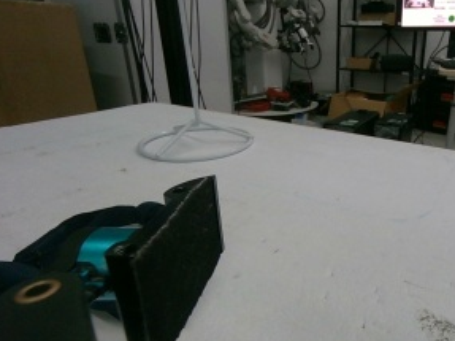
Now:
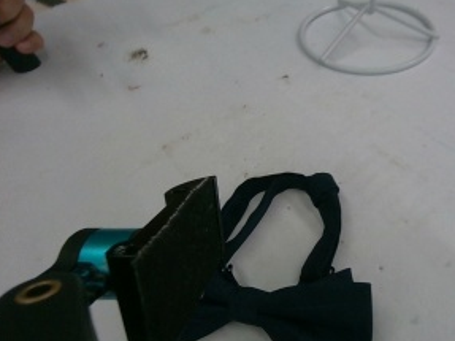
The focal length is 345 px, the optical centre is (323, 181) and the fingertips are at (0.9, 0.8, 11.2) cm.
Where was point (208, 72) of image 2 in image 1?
[42, 175]
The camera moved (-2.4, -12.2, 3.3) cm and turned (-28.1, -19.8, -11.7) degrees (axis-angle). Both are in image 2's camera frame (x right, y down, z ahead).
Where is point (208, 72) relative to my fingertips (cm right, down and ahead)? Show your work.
Same point in image 1: (42, 175)
Lens distortion: small
Corrected for the turn = (42, 175) rotated by (28.1, 19.8, 11.7) degrees = (198, -38)
Shift in y = -38 - 72 = -110 px
Pixels from centre = -38 - 181 = -219 px
Depth = (focal length * move down - pixels from centre * move ahead) / shift = (345 * (-12.2) - (-219) * 3.3) / (-110) = (-4209 - (-722.7)) / (-110) = -3486.3 / (-110) = 31.7 cm
Right of the camera = (x - centre x) * depth / focal length = (208 - 323) * 31.7 / 345 = -10.6 cm
Down from the camera = (y - centre y) * depth / focal length = (72 - 181) * 31.7 / 345 = -10.0 cm
Offset = (right, down, depth) - fingertips = (-10.6, -10.0, 31.7) - (0.9, 0.8, 11.2) = (-11.5, -10.8, 20.5) cm
Between the fingers? no
